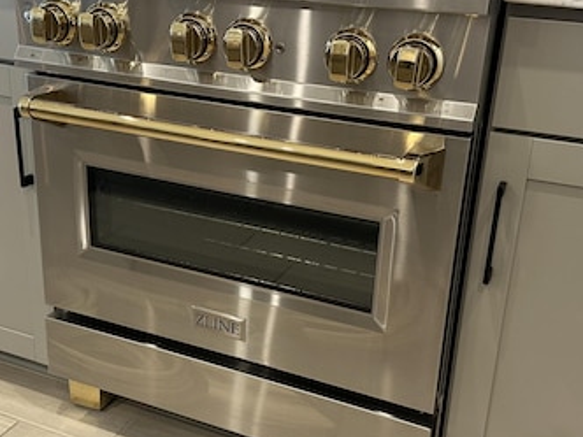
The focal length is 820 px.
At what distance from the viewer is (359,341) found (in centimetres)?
135

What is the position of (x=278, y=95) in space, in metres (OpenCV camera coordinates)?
(-0.02, -0.19, 1.26)

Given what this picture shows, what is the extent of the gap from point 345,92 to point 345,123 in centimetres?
5

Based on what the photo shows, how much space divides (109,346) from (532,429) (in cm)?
80

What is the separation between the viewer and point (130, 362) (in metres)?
1.60

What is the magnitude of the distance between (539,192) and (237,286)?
20.8 inches

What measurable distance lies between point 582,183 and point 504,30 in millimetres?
243

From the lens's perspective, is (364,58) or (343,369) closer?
(364,58)

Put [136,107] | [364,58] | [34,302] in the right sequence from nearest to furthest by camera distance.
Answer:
[364,58]
[136,107]
[34,302]

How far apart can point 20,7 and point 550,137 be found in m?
0.90

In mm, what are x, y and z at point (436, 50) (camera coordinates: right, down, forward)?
(199, -233, 1140)

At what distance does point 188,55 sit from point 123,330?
2.01 ft

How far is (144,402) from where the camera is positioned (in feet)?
5.34

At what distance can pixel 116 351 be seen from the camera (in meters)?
1.60

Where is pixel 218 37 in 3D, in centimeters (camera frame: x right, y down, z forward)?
(-11, -28, 127)

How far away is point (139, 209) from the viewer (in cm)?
147

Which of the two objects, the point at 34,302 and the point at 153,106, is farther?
the point at 34,302

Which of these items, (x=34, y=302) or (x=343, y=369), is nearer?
(x=343, y=369)

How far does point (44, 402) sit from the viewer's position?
5.81ft

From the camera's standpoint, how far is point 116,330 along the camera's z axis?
5.30 ft

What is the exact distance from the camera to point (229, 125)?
1.31 metres

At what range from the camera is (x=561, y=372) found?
1.30 metres

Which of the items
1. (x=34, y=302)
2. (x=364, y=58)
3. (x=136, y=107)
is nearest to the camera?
(x=364, y=58)
